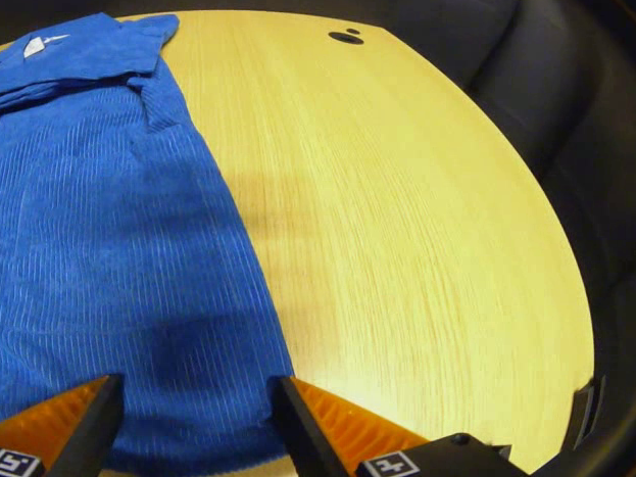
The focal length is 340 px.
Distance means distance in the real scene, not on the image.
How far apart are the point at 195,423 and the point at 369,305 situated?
110 mm

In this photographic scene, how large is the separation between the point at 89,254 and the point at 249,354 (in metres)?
0.10

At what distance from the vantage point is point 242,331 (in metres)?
0.14

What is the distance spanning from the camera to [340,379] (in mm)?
149

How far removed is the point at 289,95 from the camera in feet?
0.89

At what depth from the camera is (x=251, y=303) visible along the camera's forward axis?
0.15 metres

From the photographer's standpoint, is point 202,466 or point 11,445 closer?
point 11,445

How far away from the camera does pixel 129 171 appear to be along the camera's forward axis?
0.17 meters

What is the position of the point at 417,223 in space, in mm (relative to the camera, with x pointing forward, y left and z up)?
(220, -70, 12)

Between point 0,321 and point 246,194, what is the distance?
16.5 centimetres

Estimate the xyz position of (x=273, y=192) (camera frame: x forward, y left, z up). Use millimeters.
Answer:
(200, 27, 32)

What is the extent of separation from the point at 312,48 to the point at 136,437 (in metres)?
0.46

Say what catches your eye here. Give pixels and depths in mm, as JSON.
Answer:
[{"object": "blue ribbed button-up garment", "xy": [62, 228], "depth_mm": 140}, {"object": "yellow wooden table", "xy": [409, 218], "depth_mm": 220}]

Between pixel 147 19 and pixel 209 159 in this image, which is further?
pixel 147 19

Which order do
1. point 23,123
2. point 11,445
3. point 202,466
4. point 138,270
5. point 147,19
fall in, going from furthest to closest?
point 147,19
point 23,123
point 138,270
point 202,466
point 11,445

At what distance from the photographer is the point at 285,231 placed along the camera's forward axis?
186mm

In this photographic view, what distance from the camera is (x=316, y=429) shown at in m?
0.10

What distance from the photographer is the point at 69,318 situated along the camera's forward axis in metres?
0.12
